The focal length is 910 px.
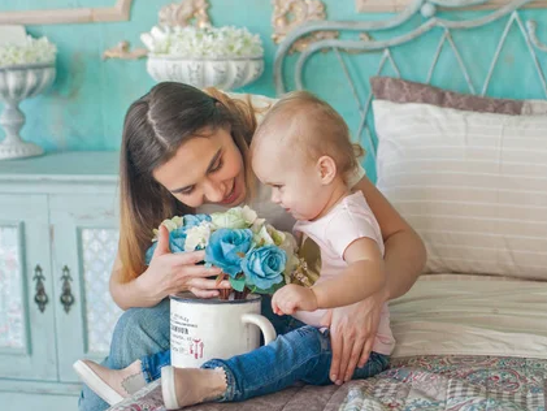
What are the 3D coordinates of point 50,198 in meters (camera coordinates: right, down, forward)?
(-0.66, -0.02, 2.69)

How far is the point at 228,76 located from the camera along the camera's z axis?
2.68 meters

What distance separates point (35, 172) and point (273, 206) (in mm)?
988

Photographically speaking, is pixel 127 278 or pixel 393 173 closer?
pixel 127 278

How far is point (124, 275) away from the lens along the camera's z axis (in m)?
1.93

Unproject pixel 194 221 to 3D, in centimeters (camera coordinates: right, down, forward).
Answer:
(-15, 3, 168)

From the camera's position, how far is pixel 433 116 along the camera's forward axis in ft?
7.78

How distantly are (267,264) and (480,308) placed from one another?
62 cm

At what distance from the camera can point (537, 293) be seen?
2.02 m

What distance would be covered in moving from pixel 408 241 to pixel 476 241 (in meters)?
0.35

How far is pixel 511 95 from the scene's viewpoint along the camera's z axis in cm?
273

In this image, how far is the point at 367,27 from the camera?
2735mm

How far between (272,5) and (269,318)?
4.39 feet

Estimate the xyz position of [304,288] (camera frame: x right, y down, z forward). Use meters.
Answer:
(0.05, 0.13, 1.48)

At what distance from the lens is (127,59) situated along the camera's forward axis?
9.89ft

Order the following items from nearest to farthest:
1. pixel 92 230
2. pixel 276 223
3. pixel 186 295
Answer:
pixel 186 295 < pixel 276 223 < pixel 92 230

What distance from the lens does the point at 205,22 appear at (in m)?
2.91

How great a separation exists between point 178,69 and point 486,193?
98cm

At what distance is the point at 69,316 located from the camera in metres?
2.75

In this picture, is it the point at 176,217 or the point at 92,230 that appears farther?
the point at 92,230

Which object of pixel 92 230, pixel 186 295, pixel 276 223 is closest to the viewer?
pixel 186 295

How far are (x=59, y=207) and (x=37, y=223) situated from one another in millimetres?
87

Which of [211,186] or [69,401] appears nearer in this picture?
[211,186]
